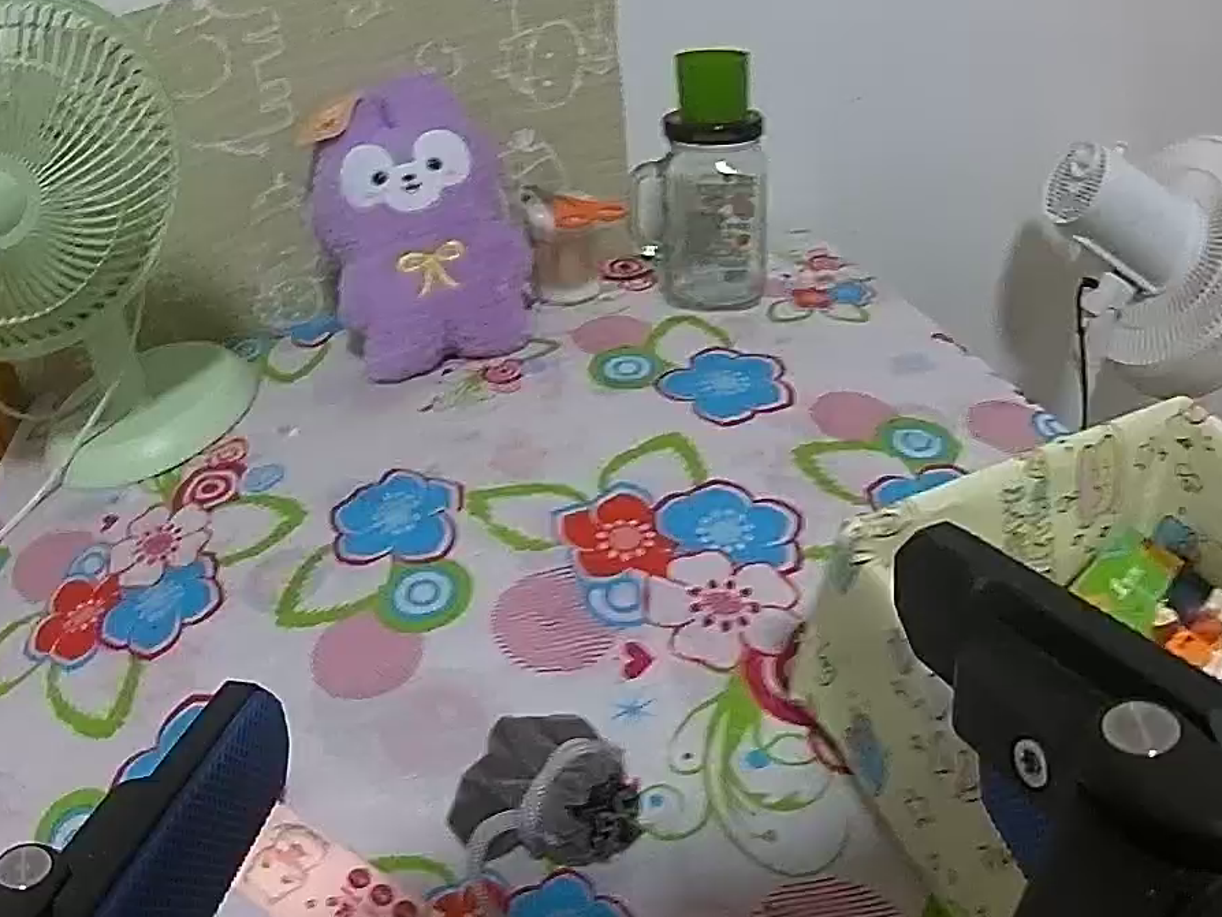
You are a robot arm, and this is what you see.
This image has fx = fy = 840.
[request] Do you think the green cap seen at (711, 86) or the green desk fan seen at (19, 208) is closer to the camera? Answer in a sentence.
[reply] Of the green cap seen at (711, 86) and the green desk fan seen at (19, 208), the one in front from the camera's view is the green desk fan.
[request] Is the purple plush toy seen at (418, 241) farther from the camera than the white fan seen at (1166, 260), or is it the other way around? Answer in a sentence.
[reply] Of the two, the purple plush toy seen at (418, 241) and the white fan seen at (1166, 260), the farther is the white fan.
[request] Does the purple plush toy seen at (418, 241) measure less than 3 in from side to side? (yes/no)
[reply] no
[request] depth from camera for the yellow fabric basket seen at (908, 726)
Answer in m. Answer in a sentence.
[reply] From where the picture was taken, the yellow fabric basket seen at (908, 726) is about 0.232 m away.
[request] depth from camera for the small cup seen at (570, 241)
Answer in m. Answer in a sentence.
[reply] In camera coordinates, the small cup seen at (570, 241) has a depth of 0.606 m.
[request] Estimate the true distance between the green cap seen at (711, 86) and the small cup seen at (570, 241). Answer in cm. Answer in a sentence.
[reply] The 3D distance between the green cap seen at (711, 86) and the small cup seen at (570, 241) comes to 15.5 cm.
